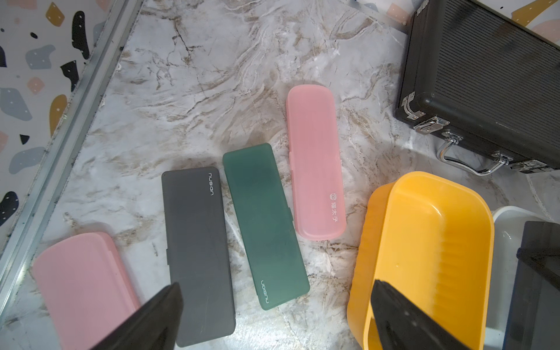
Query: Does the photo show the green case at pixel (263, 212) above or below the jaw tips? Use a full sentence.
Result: In the photo, the green case at pixel (263, 212) is above the jaw tips.
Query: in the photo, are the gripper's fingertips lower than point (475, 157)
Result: Yes.
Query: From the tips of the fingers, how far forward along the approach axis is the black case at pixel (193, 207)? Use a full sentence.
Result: In the gripper's forward direction, the gap from the tips to the black case at pixel (193, 207) measures 14.2 cm.
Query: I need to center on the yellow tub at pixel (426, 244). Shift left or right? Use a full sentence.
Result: For alignment with the yellow tub, the direction of travel is right.
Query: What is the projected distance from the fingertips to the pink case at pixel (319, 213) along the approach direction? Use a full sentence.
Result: For the fingertips to be even with the pink case at pixel (319, 213), the arm must advance 17.2 cm.
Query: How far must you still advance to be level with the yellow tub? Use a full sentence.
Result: Moving straight along its axis, the tool tip reaches the level of the yellow tub after 18.0 cm.
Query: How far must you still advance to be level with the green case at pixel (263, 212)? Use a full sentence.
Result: Ignoring sideways offset, the green case at pixel (263, 212) is ahead of the fingertips along the gripper's axis by 15.4 cm.
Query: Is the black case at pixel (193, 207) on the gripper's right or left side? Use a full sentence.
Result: Compared with the jaws, the black case at pixel (193, 207) is off to the left.
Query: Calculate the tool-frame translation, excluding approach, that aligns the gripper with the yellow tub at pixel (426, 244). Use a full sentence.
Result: The gripper should go 24.5 cm to the right and 14.2 cm down.
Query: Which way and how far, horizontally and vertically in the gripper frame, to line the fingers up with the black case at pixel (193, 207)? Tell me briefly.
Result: Move 10.3 cm to the left and 4.8 cm down.
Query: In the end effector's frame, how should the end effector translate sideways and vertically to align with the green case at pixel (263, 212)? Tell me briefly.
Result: It's 1.8 cm to the left and 6.3 cm down.
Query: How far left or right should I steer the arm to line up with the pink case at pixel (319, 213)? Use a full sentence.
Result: The lateral move that lines the hand up with the pink case at pixel (319, 213) is 6.2 cm to the right.
